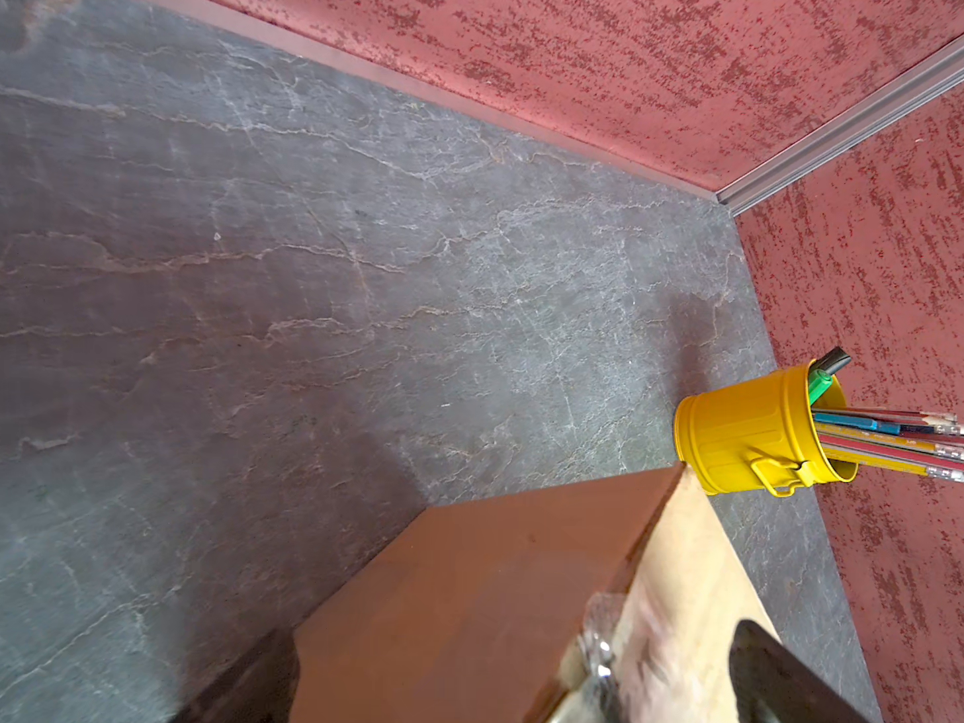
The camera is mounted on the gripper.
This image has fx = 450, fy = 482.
Compute the lateral displacement of the pencil cup from the center of the fingertips.
19.4 centimeters to the right
What advance is still needed to bring the fingertips level with the pencil cup?
about 24.9 centimeters
